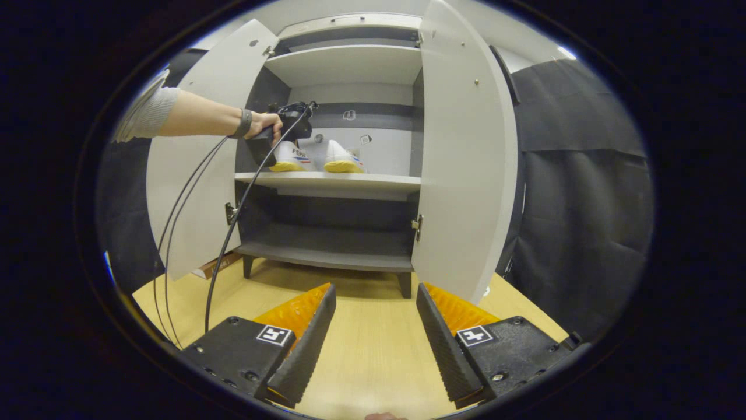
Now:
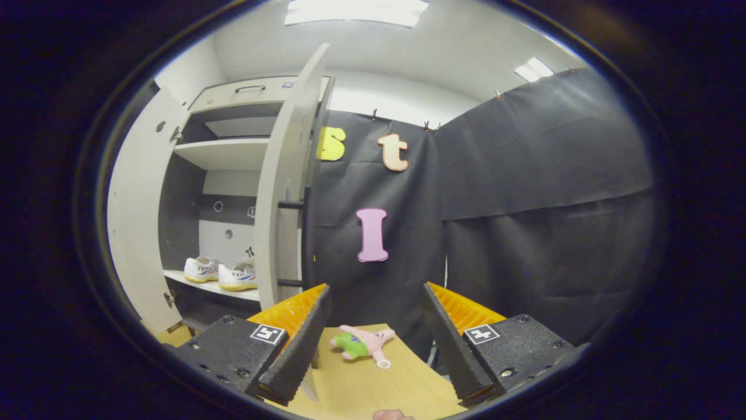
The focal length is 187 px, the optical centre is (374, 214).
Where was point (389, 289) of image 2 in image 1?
hidden
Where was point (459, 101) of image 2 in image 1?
[517, 58]
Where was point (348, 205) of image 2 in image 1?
hidden
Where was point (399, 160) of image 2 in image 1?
hidden
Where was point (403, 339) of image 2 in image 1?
hidden
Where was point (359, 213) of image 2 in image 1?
hidden
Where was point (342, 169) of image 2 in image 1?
hidden
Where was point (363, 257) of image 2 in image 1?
hidden
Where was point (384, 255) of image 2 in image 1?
hidden
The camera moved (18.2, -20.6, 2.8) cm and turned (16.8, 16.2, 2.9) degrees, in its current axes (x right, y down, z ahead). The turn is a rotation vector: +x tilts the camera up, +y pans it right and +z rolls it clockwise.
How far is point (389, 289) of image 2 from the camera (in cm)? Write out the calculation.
Same point in image 1: hidden, so can't triangulate
Estimated depth: about 92.9 cm
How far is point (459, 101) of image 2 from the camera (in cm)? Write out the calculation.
Same point in image 1: (517, 58)
Lens distortion: too large to triangulate
Estimated depth: about 138.9 cm
